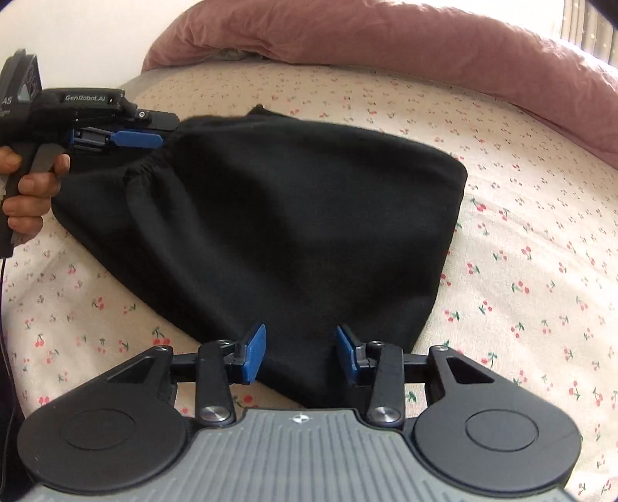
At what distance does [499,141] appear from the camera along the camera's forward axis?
32.1 centimetres

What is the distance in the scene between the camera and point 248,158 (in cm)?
19.6

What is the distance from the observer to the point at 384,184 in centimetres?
18.8

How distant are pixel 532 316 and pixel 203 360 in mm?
248

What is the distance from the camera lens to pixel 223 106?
1.352 feet

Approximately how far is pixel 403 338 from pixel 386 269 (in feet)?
0.137

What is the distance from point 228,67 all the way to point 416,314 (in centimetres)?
66.7

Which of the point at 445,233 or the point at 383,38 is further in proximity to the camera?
the point at 383,38

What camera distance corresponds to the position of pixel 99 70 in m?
0.846

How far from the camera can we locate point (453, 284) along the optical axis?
0.675ft

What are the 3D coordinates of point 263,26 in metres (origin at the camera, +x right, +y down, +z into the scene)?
(-0.083, -0.508, 0.446)

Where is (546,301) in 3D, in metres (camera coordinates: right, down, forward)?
(0.221, 0.033, 0.187)

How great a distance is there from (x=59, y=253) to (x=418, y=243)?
14.91 inches

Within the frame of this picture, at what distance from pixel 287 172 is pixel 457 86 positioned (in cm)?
49.3

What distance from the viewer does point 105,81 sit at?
2.992ft

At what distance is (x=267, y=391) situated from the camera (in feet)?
0.482

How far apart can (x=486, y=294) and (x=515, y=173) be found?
20.9cm

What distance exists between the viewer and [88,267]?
236mm

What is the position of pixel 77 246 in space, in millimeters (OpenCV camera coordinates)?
(-261, -21, 255)

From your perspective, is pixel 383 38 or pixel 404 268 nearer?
pixel 404 268

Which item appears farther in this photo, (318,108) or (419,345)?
(318,108)

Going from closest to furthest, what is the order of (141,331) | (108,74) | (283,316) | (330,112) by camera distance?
(283,316), (141,331), (330,112), (108,74)

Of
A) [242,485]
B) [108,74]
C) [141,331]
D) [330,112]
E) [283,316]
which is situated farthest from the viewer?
[108,74]
